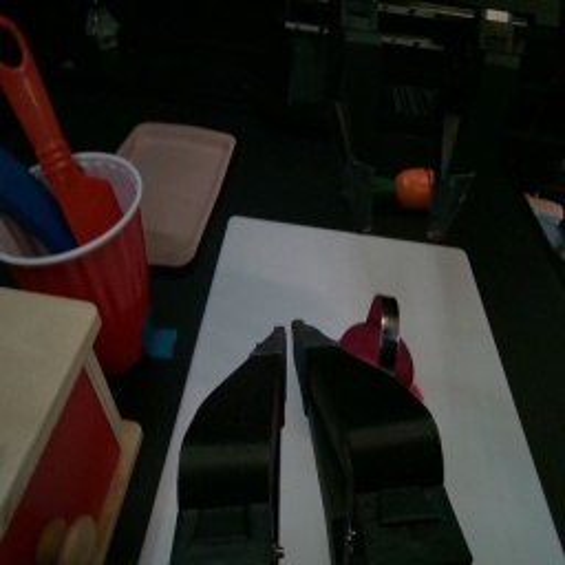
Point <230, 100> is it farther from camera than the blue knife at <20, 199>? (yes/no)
Yes
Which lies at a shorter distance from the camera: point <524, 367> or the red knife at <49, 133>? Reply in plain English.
Of point <524, 367> and the red knife at <49, 133>, nearest the camera position is the red knife at <49, 133>.
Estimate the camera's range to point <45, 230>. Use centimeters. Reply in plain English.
Point <45, 230> lies at roughly 23 centimeters from the camera.
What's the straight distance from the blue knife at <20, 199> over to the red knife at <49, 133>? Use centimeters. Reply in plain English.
distance from the blue knife at <20, 199> to the red knife at <49, 133> is roughly 4 centimeters
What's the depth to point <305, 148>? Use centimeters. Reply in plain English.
Point <305, 148> sits 49 centimeters from the camera.
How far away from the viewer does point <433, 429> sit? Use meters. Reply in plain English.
Relative to the camera, point <433, 429> sits at a depth of 0.07 meters.
